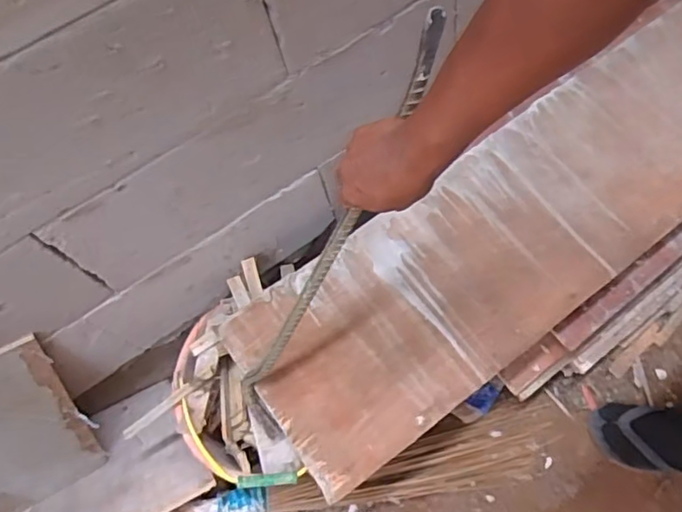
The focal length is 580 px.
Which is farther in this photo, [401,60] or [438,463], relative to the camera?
[438,463]

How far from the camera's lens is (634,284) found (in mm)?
1013

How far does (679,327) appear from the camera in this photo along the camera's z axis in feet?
4.051

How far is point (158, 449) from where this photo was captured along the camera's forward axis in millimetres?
1068

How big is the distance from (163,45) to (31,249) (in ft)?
0.997

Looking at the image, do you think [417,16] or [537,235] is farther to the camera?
[537,235]

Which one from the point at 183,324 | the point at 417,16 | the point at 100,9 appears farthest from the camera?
the point at 183,324

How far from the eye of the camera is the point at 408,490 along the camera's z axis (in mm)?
1139

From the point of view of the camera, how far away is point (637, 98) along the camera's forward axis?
1047 millimetres

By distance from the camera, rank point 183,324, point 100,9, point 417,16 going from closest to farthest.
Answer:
point 100,9, point 417,16, point 183,324

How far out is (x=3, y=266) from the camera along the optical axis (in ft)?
2.304

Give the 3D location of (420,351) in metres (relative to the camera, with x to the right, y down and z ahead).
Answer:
(0.126, 0.148, 0.914)

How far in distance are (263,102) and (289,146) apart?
11.3 cm

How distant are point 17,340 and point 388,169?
61.0cm

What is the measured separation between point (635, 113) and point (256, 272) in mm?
762

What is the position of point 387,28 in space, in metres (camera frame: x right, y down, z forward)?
(0.062, -0.302, 0.746)

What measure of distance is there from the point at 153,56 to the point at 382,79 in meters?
0.357

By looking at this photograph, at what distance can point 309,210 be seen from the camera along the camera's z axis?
1010 millimetres

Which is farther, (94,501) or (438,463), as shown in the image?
(438,463)

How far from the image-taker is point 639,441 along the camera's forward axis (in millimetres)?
1141

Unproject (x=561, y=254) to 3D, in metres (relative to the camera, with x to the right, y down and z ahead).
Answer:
(0.383, -0.003, 0.983)

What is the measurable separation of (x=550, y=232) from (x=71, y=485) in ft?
3.042

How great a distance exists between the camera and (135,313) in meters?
0.950
